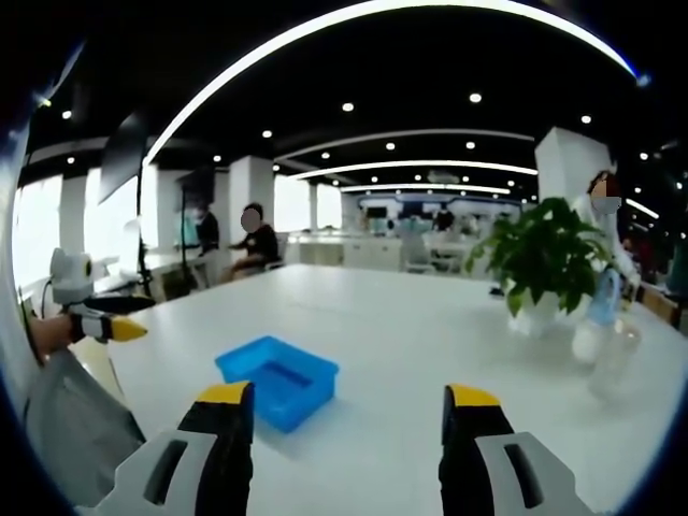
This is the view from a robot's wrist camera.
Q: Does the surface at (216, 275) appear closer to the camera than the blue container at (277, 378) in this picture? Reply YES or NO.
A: NO
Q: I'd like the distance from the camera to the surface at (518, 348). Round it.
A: From the viewpoint of this photo, the surface at (518, 348) is 0.39 metres away.
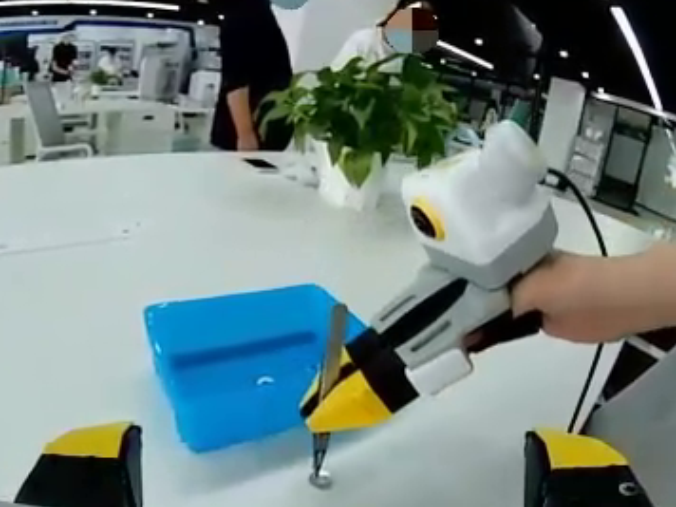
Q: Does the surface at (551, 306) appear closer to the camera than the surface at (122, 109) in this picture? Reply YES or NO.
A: YES
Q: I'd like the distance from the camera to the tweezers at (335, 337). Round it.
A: From the viewpoint of this photo, the tweezers at (335, 337) is 0.22 metres away.
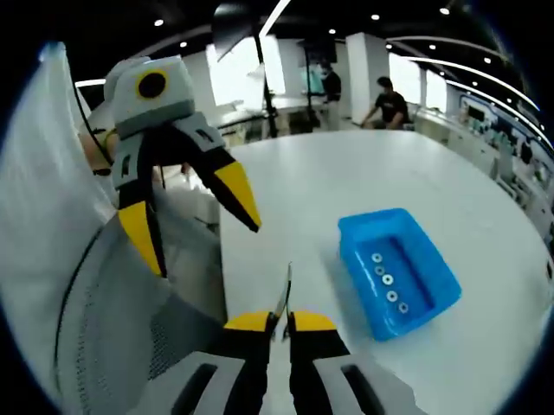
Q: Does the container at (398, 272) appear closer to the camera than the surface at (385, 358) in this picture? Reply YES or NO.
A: NO
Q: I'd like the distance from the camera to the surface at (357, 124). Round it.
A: From the viewpoint of this photo, the surface at (357, 124) is 3.45 metres away.
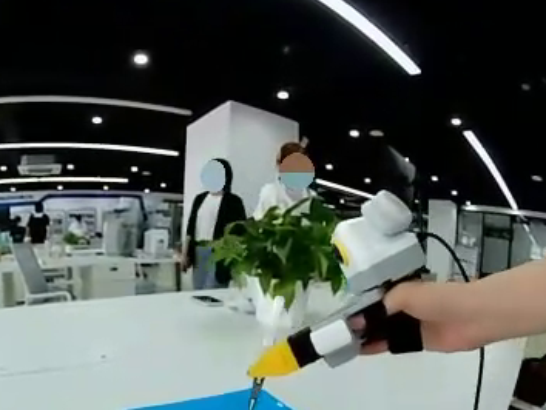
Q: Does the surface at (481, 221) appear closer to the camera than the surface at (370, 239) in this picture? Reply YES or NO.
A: NO
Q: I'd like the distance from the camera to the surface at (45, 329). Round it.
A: From the viewpoint of this photo, the surface at (45, 329) is 0.61 metres away.
